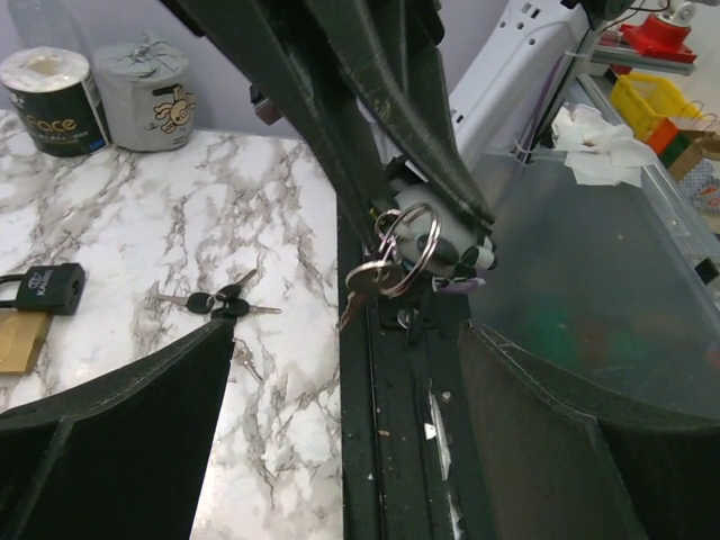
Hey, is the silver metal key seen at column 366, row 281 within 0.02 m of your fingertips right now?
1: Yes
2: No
2
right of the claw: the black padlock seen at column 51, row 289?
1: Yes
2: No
2
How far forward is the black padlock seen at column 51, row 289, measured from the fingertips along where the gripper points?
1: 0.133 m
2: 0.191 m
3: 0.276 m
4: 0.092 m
2
